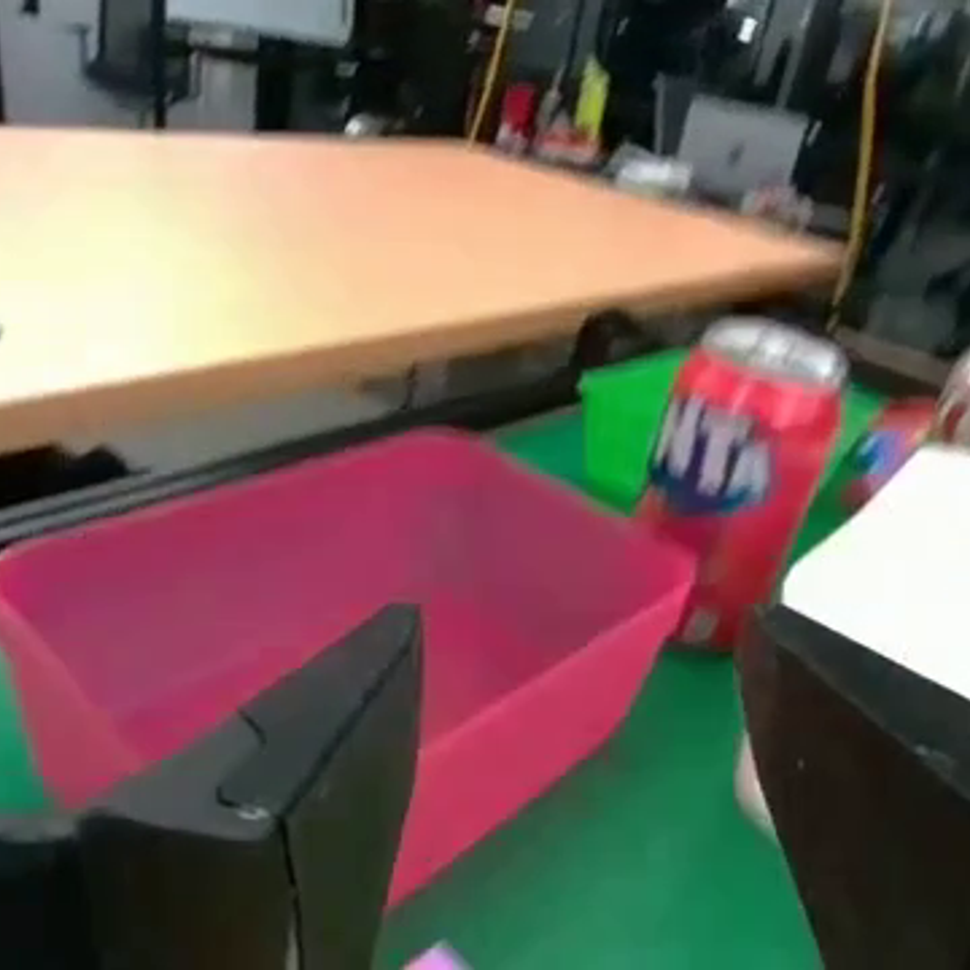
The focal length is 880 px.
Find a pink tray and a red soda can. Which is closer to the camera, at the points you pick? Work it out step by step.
Pink tray: pixel (160, 607), depth: about 27.5 cm
Red soda can: pixel (753, 413), depth: about 30.8 cm
Depths: 27.5 < 30.8
Closer: pink tray
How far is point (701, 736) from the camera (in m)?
0.318
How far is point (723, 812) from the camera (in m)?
0.288
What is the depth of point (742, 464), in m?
0.315
